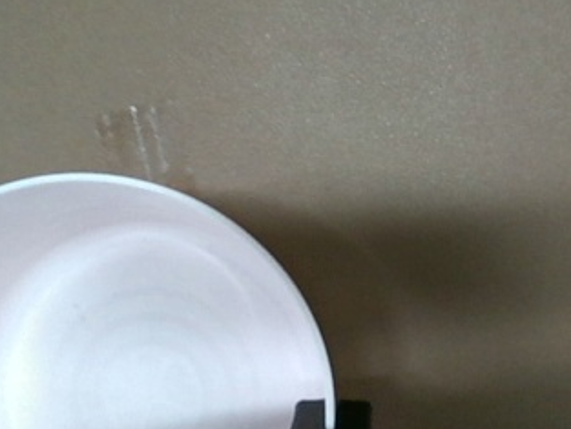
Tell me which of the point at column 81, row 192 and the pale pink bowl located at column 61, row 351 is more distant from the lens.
The pale pink bowl located at column 61, row 351
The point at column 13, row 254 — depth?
188 mm
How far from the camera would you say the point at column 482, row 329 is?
182 mm
